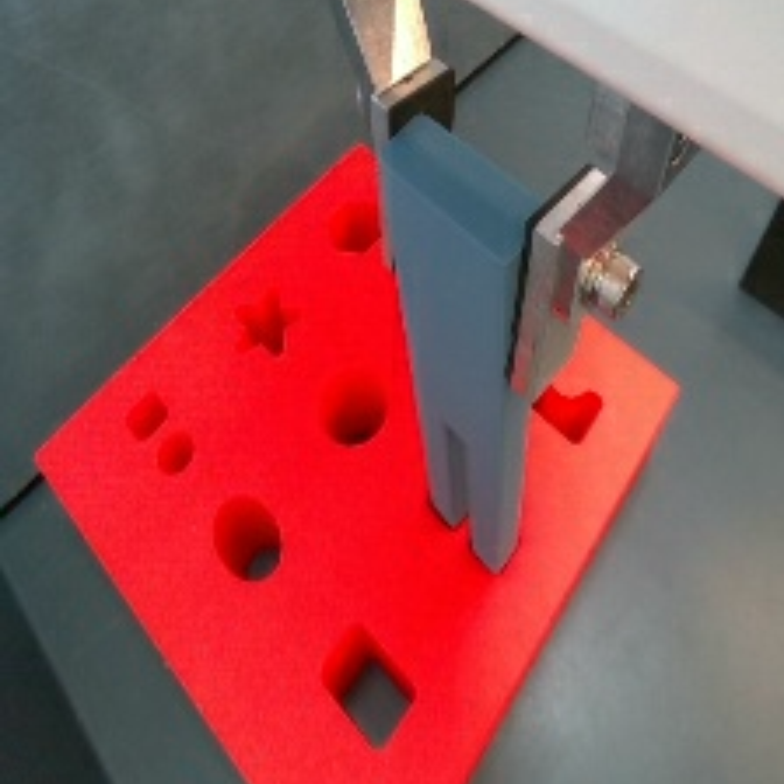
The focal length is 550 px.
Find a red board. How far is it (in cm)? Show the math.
Location: (274, 411)
Endpoints: (138, 356), (534, 651)
Span in pixels = √((534 - 138)² + (651 - 356)²) = 494 px
Real span ≈ 22.7 cm
Depth = focal length × real span / span in pixels = 550 × 22.7 / 494 = 25.3 cm
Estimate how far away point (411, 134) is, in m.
0.129
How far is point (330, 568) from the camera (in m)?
0.239
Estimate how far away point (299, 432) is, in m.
0.267
